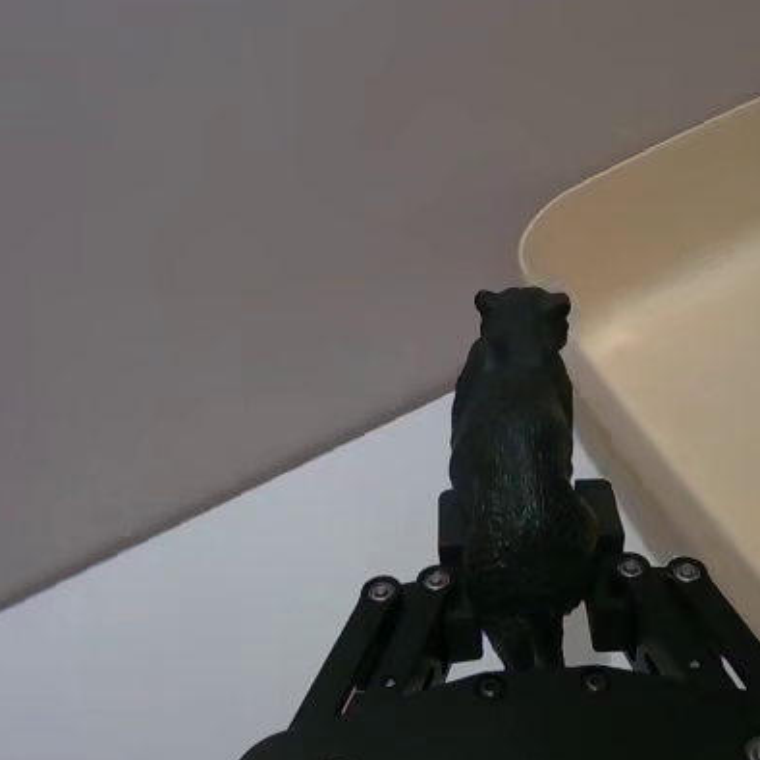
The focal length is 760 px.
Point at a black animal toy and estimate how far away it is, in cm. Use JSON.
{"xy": [517, 463], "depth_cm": 15.1}
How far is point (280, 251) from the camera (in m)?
0.32
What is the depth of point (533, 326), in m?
0.17
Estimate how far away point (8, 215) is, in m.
0.28
